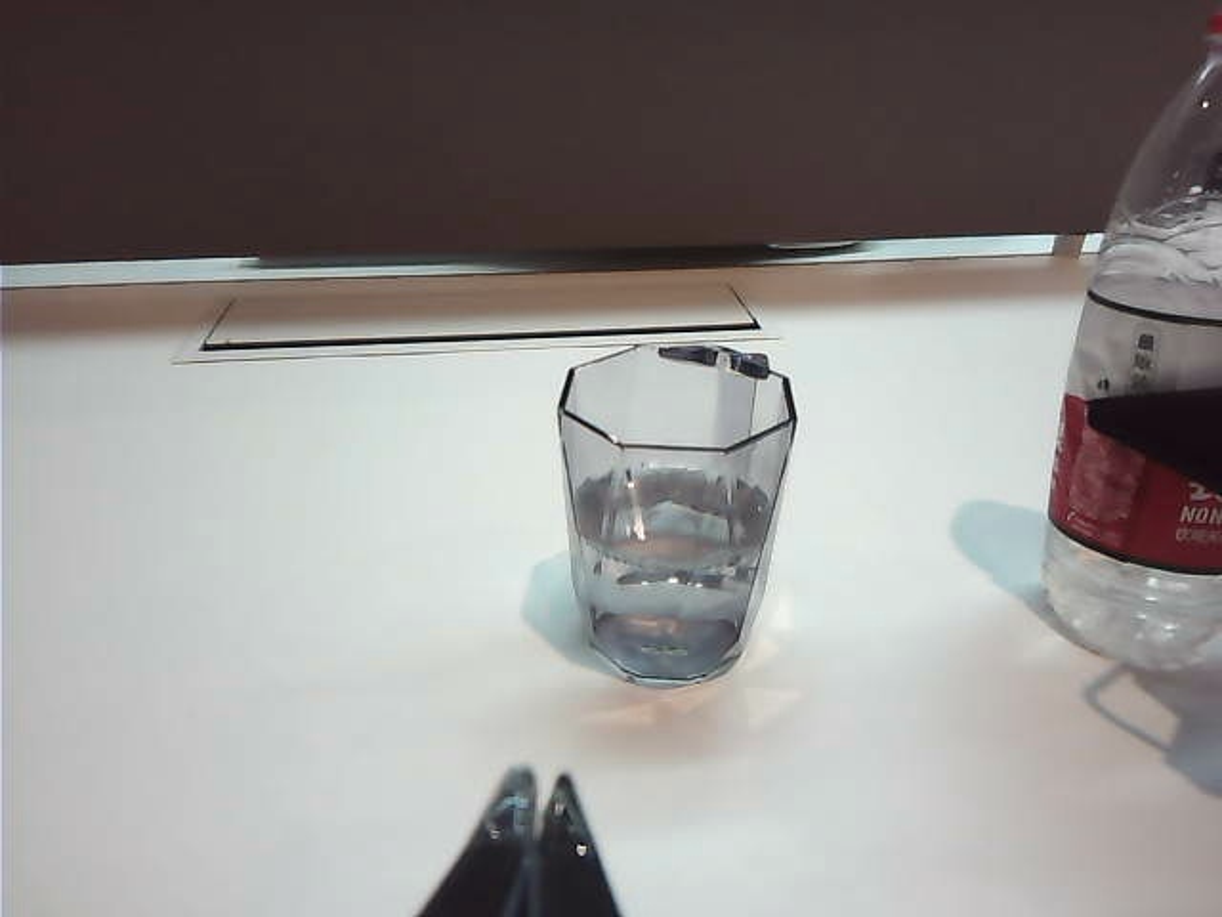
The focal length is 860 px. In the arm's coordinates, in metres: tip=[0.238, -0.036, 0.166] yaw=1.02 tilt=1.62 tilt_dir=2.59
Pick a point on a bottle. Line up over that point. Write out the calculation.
Bottle: at (1135, 505)
Going straight down, the gripper lands: below the image
Offset right in the image: about 0.182 m
Offset up in the image: about 0.195 m
Image right, in the arm's axes = (cos(yaw), sin(yaw)) = (cos(1.02), sin(1.02)) = (0.523, 0.852)
Image up, in the arm's axes = (-sin(yaw), cos(yaw)) = (-0.852, 0.523)
Move = offset right * image right + offset up * image up = 0.182 * (0.523, 0.852) + 0.195 * (-0.852, 0.523) = (-0.071, 0.257) m
New position = tip + move = (0.238, -0.036) + (-0.071, 0.257) = (0.167, 0.221) m
Distance to move = sqrt((-0.071)^2 + 0.257^2) = 0.267 m
Lined up to begin with (within 0.02 m)? 0.267 >= 0.02, so no
